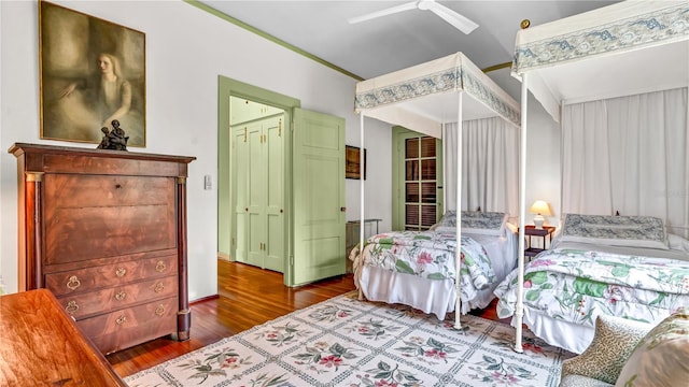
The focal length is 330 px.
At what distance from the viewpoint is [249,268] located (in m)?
4.85

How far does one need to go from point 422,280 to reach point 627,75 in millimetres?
2608

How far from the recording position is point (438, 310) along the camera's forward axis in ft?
9.31

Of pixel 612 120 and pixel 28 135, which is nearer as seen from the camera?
pixel 28 135

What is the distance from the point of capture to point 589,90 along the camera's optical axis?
3455 mm

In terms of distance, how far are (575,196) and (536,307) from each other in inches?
87.7

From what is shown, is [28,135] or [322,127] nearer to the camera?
[28,135]

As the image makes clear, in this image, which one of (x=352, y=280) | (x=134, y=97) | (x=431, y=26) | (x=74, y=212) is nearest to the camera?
(x=74, y=212)

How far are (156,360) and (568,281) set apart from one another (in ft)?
9.13

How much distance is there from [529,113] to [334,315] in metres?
3.55

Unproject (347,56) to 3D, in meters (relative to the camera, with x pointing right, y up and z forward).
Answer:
(0.04, 1.81, 4.38)

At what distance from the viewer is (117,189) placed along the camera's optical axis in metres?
2.19

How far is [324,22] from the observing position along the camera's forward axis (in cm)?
354

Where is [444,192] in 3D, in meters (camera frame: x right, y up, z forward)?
(1.48, 0.01, 4.95)

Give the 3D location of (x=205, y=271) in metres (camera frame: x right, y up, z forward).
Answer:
(-1.40, -0.79, 3.35)

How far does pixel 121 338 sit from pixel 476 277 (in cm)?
269

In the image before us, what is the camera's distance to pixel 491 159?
449 centimetres

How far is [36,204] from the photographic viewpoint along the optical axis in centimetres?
186

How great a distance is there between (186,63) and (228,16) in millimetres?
742

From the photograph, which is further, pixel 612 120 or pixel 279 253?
pixel 279 253

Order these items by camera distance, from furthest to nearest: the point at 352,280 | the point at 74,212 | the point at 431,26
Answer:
the point at 352,280
the point at 431,26
the point at 74,212

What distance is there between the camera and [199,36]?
10.7ft

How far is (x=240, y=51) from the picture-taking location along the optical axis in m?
3.59
